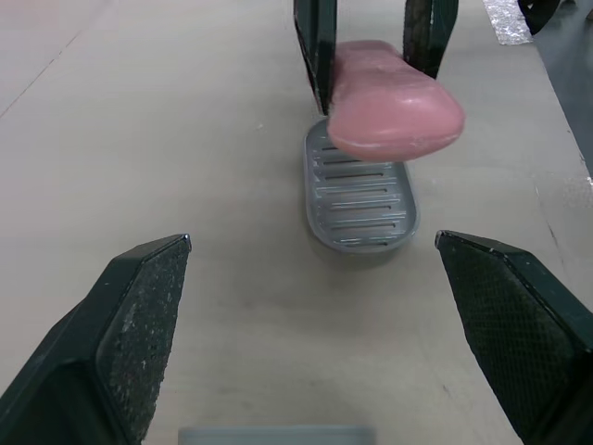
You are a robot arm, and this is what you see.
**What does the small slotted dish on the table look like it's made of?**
It looks like grey plastic.

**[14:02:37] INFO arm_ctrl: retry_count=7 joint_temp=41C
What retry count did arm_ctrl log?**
7 retries

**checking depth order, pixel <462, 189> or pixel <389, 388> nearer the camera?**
Pixel <389, 388>

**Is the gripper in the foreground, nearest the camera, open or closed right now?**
Open, jaws wide apart

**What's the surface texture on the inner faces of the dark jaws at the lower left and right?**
Fine, bumpy grid-like texture

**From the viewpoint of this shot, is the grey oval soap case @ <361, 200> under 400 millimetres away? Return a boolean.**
True

